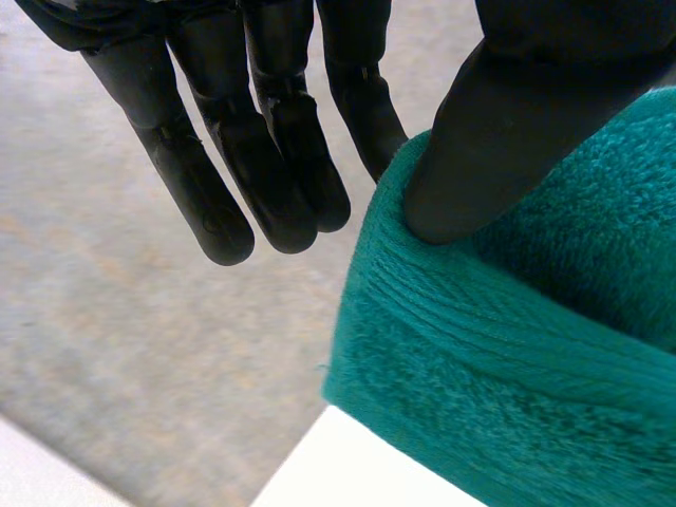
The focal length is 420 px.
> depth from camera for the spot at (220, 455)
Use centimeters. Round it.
70 cm.
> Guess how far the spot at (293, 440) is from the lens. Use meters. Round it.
0.74 m.
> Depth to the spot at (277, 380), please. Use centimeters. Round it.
73 cm.
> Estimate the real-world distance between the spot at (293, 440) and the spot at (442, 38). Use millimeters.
832 mm.
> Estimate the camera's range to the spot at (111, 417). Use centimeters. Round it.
66 cm.
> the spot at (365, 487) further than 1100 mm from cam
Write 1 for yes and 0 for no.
0
